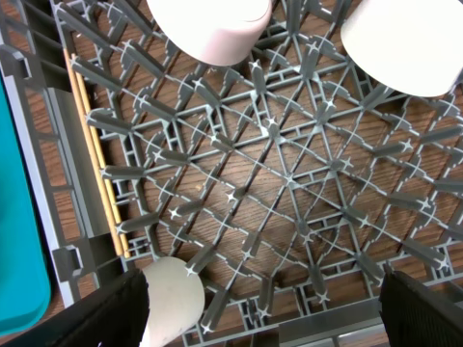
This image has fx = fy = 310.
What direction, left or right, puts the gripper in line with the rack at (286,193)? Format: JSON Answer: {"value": "right"}
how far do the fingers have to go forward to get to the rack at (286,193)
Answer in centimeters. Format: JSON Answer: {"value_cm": 24.3}
